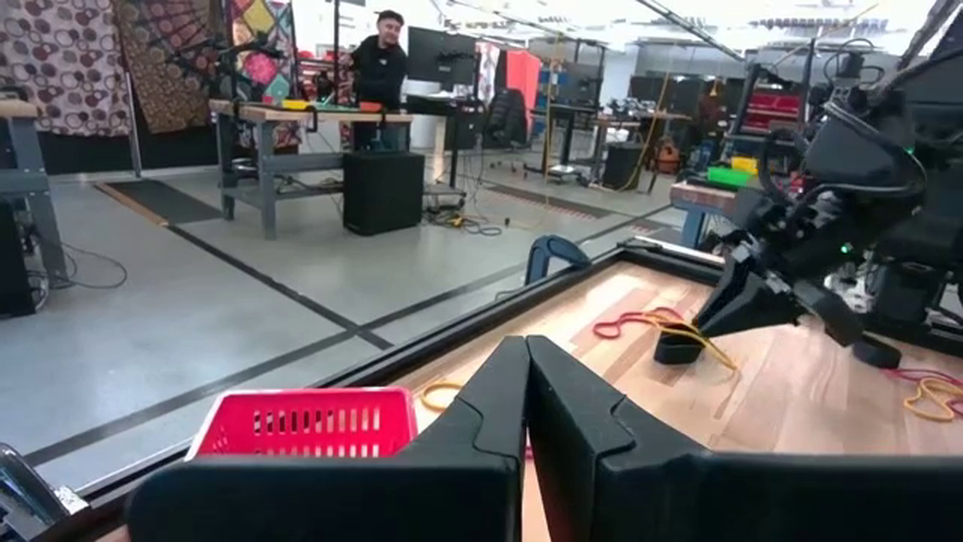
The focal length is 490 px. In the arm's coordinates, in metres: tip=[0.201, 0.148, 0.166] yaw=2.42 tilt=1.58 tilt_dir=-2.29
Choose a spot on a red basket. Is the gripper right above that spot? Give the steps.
Red basket: pixel (349, 422)
Going straight down, the gripper lands: below the picture
Offset right in the picture ≈ -0.083 m
Offset up in the picture ≈ 0.152 m
Picture right, in the arm's axes = (cos(yaw), sin(yaw)) = (cos(2.42), sin(2.42)) = (-0.751, 0.661)
Picture up, in the arm's axes = (-sin(yaw), cos(yaw)) = (-0.661, -0.751)
Move = offset right × picture right + offset up × picture up = -0.083 × (-0.751, 0.661) + 0.152 × (-0.661, -0.751) = (-0.038, -0.169) m
Target = tip + move = (0.201, 0.148) + (-0.038, -0.169) = (0.163, -0.021) m
Length of the move = √((-0.038)² + (-0.169)²) = 0.173 m
Lined up (within 0.02 m)? 0.173 ≥ 0.02, so no
